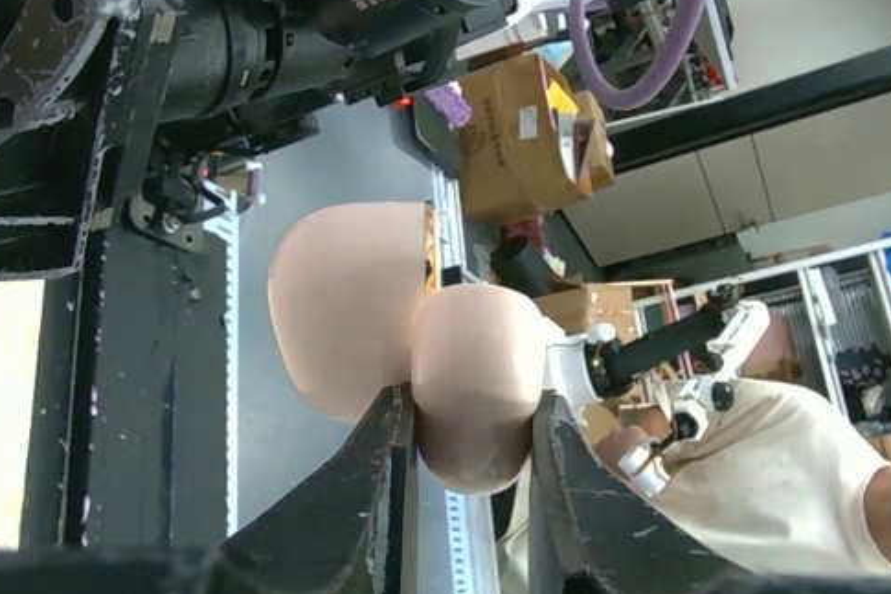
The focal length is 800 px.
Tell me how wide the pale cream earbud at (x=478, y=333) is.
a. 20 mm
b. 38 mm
a.
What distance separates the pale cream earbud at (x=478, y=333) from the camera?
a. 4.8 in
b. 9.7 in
a.
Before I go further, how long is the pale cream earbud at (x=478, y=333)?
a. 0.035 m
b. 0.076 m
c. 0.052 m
a.
